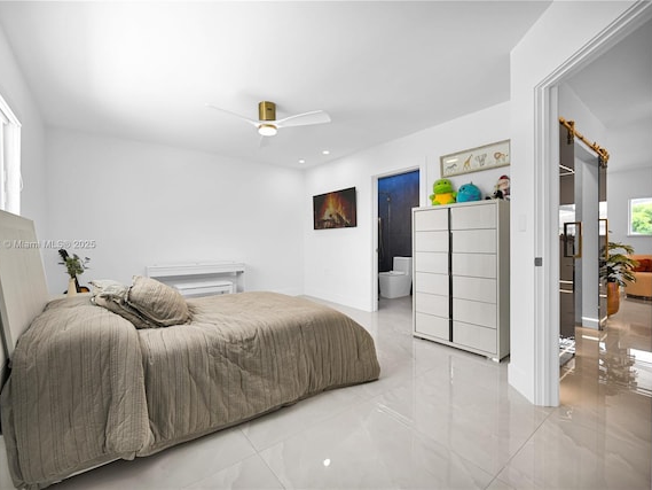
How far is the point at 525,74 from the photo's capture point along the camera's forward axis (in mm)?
2167

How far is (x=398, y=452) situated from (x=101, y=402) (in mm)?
1463

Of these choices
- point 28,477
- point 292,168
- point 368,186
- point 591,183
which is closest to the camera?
point 28,477

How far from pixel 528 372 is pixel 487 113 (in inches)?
104

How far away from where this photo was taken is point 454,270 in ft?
10.4

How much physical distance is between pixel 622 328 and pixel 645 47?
313 cm

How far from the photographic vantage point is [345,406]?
1993 millimetres

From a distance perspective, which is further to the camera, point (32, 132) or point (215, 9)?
point (32, 132)

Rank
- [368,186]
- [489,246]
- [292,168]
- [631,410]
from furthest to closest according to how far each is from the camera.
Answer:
[292,168] → [368,186] → [489,246] → [631,410]

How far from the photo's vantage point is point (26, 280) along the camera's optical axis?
1608 millimetres

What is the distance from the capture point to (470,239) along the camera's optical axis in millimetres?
3004

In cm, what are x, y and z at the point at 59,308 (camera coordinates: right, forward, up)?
(-164, 178, -39)

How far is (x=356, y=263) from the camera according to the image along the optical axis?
4949 millimetres

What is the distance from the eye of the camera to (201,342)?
1687mm

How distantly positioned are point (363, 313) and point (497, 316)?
6.78 ft

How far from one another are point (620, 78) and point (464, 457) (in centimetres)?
343

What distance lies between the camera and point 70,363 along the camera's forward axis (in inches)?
50.6

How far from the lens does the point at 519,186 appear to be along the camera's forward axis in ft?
7.24

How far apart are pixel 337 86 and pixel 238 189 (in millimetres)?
2923

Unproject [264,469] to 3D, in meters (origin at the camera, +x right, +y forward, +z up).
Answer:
(-0.30, 1.44, -1.08)

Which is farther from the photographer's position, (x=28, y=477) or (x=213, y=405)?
(x=213, y=405)

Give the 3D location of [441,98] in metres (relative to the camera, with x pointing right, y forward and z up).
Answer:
(1.16, 3.08, 1.49)

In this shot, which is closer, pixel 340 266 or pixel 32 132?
pixel 32 132
